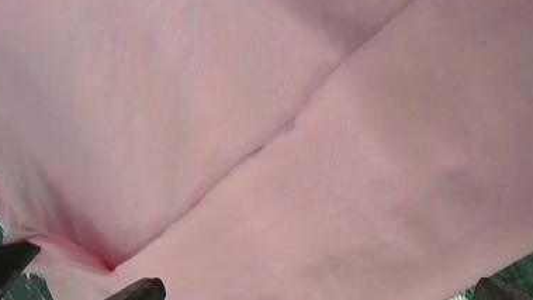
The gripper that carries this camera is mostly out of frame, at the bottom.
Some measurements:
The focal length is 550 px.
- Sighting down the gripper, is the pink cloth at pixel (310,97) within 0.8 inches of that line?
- no
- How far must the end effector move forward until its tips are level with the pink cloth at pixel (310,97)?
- about 12.7 centimeters
